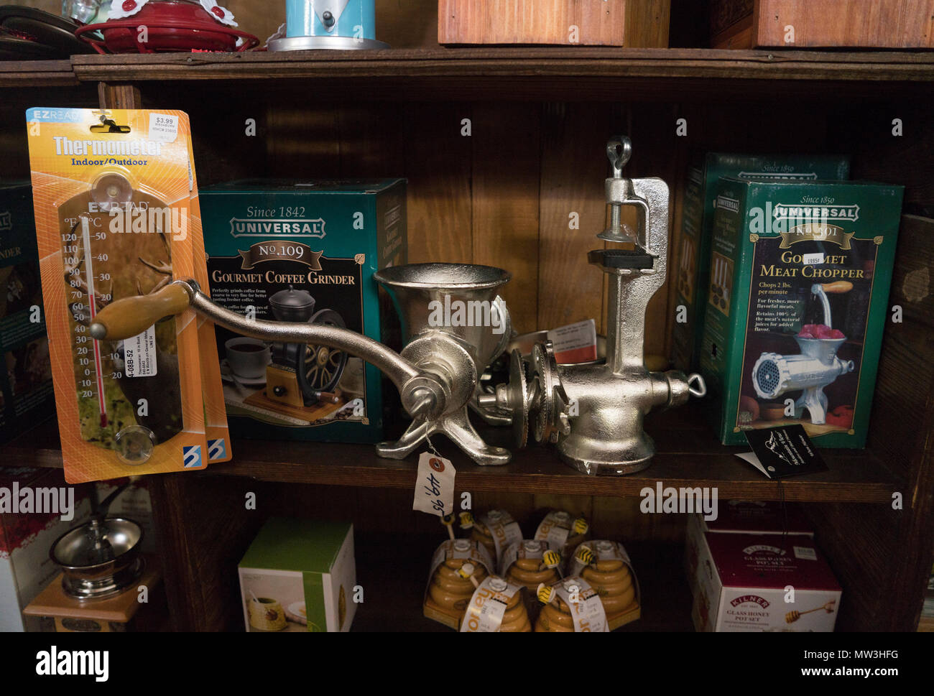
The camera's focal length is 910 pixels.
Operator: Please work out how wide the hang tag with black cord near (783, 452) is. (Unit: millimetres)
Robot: About 40 mm.
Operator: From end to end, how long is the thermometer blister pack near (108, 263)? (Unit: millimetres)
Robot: About 259 mm.
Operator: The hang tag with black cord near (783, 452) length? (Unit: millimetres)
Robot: About 65 mm.
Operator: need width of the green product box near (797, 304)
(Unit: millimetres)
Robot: About 136 mm.
